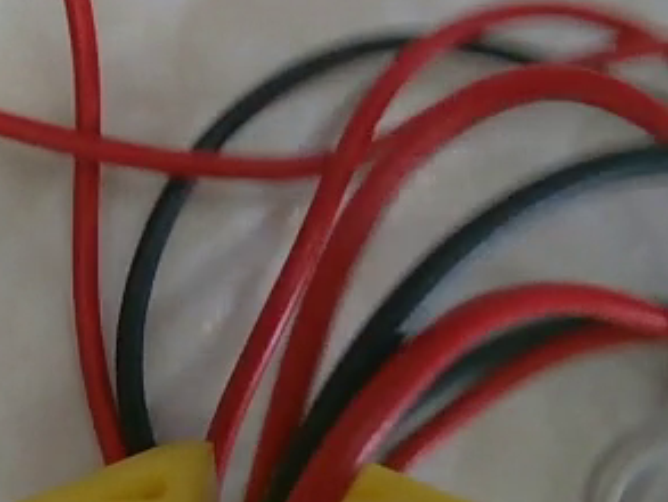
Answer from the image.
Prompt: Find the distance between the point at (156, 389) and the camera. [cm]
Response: I'd say 11.1 cm.

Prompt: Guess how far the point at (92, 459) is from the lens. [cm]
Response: About 10.8 cm from the camera.

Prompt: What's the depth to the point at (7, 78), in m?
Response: I'd say 0.111 m.

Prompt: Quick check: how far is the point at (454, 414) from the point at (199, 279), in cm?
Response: Approximately 3.7 cm.

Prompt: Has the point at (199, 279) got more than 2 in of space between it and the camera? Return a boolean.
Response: true

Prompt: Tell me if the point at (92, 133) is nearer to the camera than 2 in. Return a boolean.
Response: false

